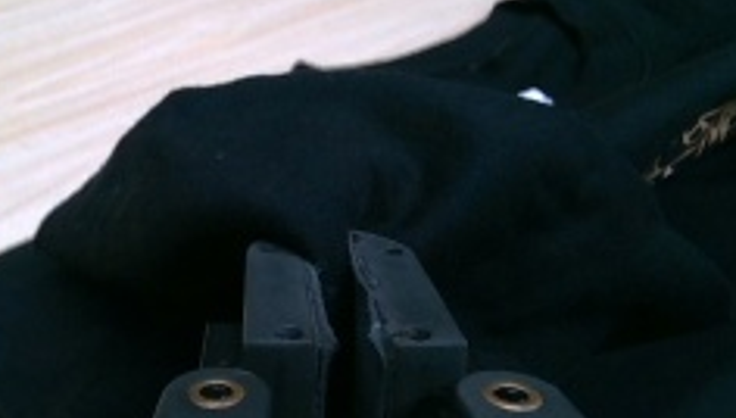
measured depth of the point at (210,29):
33.2 cm.
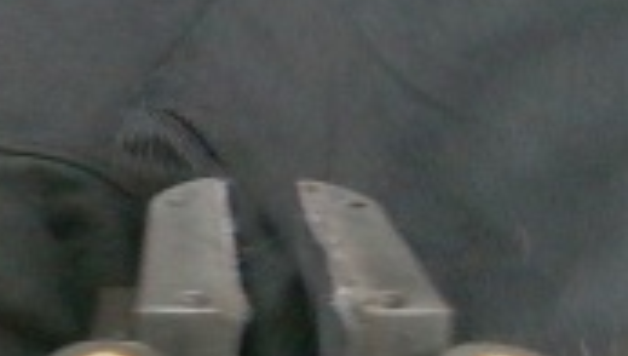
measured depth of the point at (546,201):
19.3 cm.
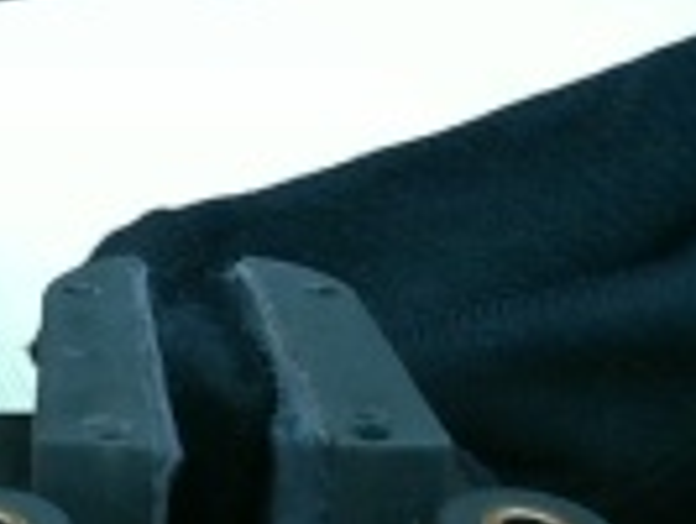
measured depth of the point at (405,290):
14.4 cm.
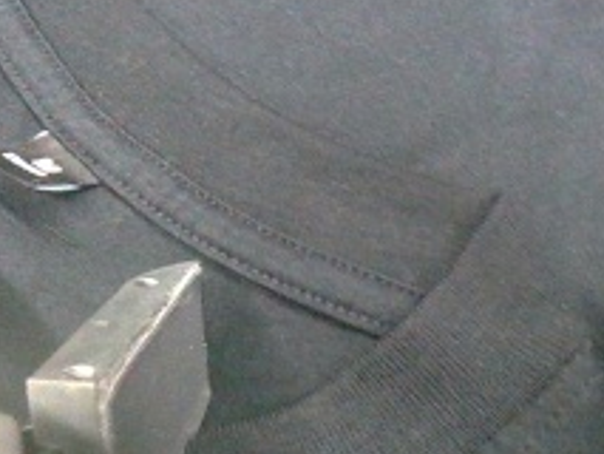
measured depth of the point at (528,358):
11.0 cm.
